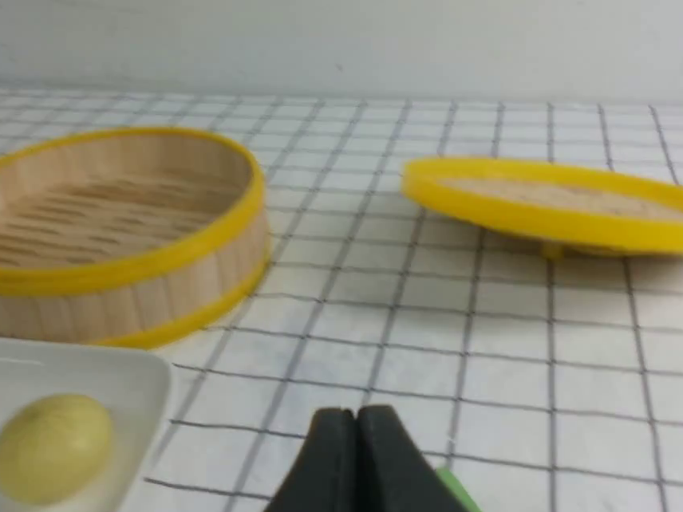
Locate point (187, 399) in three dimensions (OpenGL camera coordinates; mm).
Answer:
(-87, -81, -405)

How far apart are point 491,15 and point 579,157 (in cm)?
18.9

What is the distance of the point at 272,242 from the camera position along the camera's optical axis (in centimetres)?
55.0

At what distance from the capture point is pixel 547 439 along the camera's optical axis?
36.7cm

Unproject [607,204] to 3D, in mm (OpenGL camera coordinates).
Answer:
(199, 38, -549)

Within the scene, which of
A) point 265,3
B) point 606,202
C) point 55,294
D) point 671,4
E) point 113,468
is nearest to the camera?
point 113,468

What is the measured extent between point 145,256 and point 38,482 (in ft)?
0.45

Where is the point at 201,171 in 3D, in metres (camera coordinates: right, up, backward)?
(-0.111, 0.067, -0.572)

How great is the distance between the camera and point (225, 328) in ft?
1.51

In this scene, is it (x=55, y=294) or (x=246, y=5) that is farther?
(x=246, y=5)

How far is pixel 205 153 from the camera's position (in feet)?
1.86

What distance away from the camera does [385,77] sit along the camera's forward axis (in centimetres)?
79.9

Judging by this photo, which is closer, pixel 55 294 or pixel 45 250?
pixel 55 294

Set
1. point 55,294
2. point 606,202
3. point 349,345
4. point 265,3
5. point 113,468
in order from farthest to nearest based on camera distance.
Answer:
point 265,3 > point 606,202 > point 349,345 > point 55,294 > point 113,468

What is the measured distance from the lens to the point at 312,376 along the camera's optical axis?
415mm

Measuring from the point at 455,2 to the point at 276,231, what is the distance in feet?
1.12

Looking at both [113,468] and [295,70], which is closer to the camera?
[113,468]

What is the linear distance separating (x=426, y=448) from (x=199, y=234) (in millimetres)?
181

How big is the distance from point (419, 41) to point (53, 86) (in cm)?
44.6

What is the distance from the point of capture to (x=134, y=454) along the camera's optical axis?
35.1cm

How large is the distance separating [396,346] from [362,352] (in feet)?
0.07

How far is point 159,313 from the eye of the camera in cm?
43.0

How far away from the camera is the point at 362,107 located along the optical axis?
0.79 m
